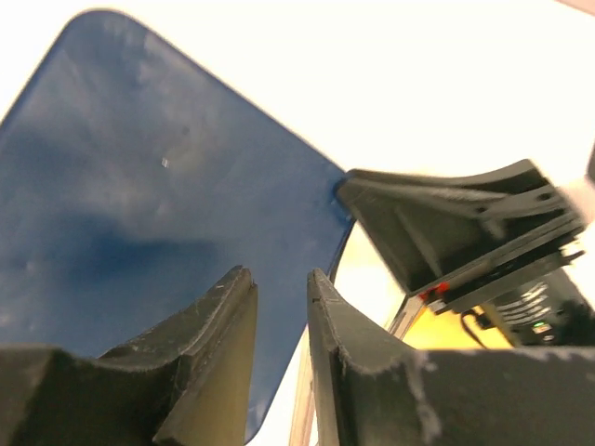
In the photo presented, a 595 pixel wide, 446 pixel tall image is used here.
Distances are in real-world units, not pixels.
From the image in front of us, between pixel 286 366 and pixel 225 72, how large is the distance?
0.197 m

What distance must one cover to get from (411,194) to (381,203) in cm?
1.8

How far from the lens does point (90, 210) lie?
0.185 metres

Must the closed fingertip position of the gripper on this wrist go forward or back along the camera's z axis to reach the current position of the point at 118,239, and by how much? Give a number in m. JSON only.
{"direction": "forward", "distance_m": 0.043}

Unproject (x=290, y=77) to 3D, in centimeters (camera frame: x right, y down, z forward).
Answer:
(-0.5, -10.8, 29.9)

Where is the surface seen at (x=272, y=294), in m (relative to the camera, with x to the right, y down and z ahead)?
(-0.014, 0.041, 0.233)

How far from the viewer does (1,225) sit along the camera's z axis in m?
0.169

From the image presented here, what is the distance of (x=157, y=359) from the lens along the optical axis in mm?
67

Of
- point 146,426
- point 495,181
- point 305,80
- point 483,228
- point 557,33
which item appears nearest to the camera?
point 146,426

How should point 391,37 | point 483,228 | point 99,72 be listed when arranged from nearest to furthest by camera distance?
point 99,72
point 483,228
point 391,37

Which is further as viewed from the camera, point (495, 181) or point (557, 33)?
point (557, 33)

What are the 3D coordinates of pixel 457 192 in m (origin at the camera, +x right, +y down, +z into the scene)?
(0.092, -0.017, 0.233)

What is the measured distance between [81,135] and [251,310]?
0.387 ft

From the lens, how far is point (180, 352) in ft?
0.232

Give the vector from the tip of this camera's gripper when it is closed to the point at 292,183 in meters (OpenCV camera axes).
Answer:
(0.004, -0.042, 0.085)

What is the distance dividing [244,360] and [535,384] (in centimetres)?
9.8

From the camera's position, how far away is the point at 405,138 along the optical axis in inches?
14.27

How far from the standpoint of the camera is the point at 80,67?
0.588 feet

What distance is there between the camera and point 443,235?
234 mm

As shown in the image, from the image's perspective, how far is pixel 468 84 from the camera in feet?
1.304

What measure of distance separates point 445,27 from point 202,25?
235 mm

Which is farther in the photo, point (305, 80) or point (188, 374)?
point (305, 80)

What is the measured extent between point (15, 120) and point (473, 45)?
0.393 m

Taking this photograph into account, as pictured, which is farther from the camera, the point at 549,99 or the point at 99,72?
the point at 549,99

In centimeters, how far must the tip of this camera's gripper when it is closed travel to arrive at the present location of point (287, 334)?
10.3

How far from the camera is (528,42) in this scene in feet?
1.443

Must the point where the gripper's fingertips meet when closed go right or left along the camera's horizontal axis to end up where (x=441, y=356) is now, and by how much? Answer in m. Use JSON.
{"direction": "right", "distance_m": 0.019}
